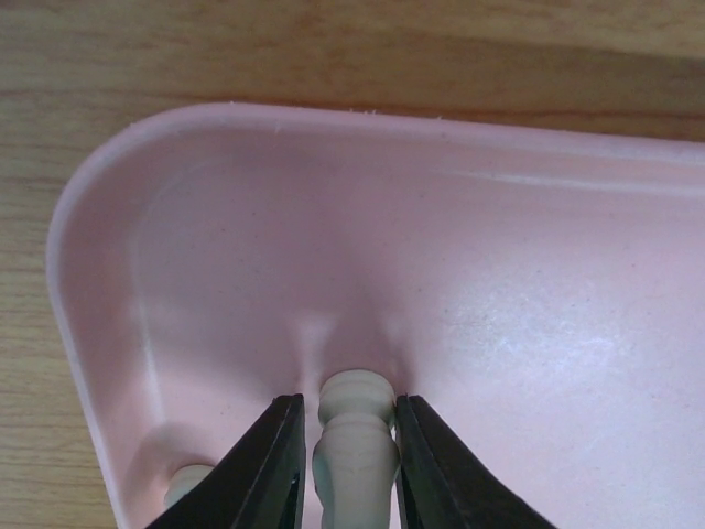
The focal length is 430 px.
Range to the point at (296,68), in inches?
About 2.7 inches.
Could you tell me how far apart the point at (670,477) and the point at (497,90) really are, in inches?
About 4.1 inches.
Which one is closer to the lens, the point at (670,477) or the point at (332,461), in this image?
The point at (332,461).
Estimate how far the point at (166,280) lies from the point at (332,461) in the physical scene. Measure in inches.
About 1.9 inches.
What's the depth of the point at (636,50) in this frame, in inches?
About 2.6 inches.
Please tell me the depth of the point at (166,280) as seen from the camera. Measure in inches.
About 3.3 inches.
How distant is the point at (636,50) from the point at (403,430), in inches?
About 2.9 inches.
